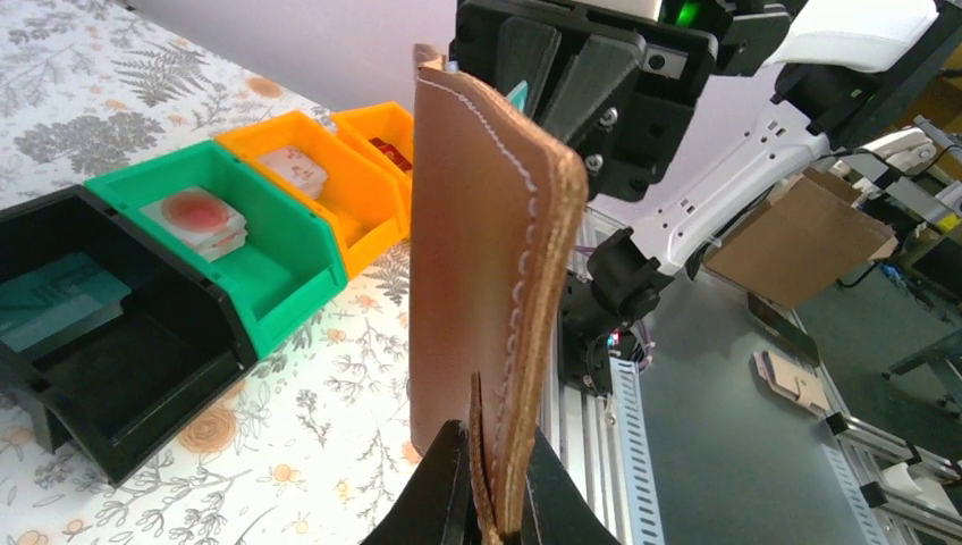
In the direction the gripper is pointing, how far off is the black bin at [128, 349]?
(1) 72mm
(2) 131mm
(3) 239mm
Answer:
(3) 239mm
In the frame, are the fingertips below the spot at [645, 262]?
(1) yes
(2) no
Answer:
(1) yes
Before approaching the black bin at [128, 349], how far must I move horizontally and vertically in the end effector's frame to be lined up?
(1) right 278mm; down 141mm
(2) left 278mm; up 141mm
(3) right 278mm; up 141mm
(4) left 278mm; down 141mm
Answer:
(4) left 278mm; down 141mm
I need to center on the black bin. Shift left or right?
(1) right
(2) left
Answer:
(2) left
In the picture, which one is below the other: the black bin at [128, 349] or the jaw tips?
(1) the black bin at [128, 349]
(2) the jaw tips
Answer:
(2) the jaw tips
